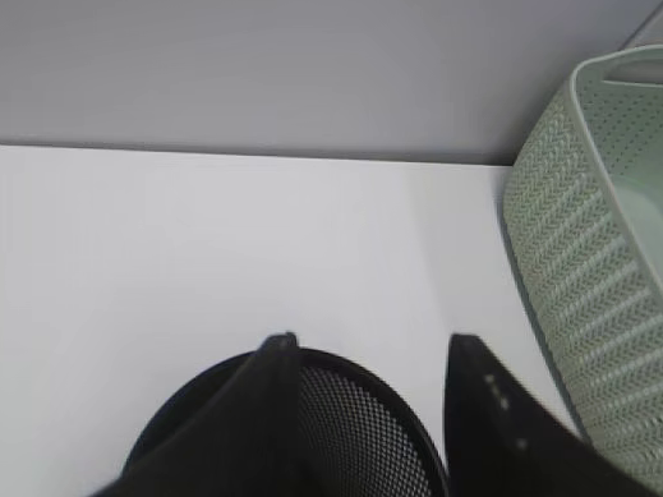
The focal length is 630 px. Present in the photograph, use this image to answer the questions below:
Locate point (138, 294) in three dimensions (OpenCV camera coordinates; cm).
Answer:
(-8.1, 1.9, 27.2)

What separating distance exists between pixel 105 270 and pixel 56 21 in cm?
10.1

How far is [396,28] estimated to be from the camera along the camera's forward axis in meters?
0.268

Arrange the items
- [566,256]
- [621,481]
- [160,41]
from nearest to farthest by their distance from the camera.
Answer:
[621,481] → [160,41] → [566,256]

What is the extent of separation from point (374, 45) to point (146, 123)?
11.1cm

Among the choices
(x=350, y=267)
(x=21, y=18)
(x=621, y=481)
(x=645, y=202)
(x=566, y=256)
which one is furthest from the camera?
(x=645, y=202)

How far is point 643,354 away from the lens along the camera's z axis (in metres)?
0.248

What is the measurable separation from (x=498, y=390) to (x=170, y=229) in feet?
0.727

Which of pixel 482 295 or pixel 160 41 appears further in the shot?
pixel 482 295

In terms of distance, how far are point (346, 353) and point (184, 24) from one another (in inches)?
6.11

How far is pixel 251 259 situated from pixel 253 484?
8.56 inches

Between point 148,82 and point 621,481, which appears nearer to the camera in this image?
point 621,481

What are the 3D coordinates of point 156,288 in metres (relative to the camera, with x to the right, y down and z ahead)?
(-0.075, 0.017, 0.275)

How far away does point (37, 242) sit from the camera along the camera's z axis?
0.270 m

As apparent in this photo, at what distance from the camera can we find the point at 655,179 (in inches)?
15.42

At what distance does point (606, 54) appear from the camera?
0.311 meters

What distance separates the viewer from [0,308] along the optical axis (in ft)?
0.832

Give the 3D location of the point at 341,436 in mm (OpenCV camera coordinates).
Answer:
(3, 52, 178)

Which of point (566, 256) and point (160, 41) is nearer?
point (160, 41)

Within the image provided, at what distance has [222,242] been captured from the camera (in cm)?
29.5

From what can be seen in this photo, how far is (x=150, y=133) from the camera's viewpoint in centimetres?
30.0

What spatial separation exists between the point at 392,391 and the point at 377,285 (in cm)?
13.4

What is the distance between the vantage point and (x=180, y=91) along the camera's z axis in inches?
10.97
